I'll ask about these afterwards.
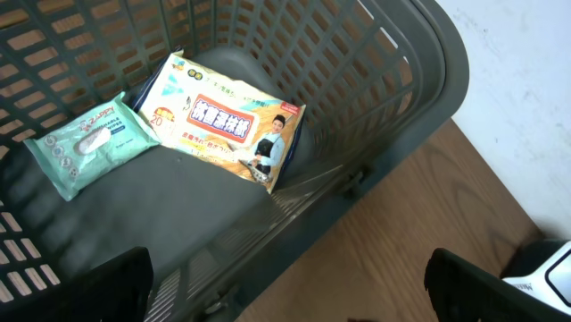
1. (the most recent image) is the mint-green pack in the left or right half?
left
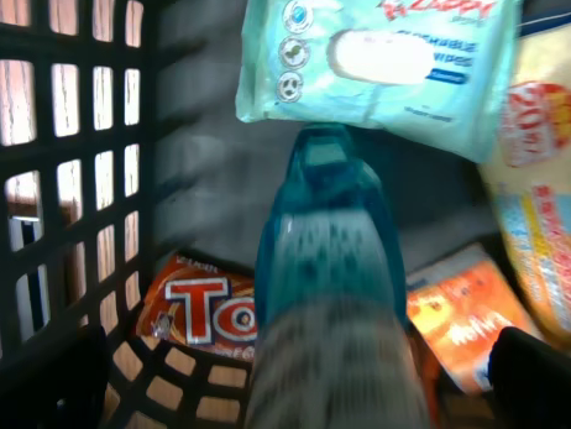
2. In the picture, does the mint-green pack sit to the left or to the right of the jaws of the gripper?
right
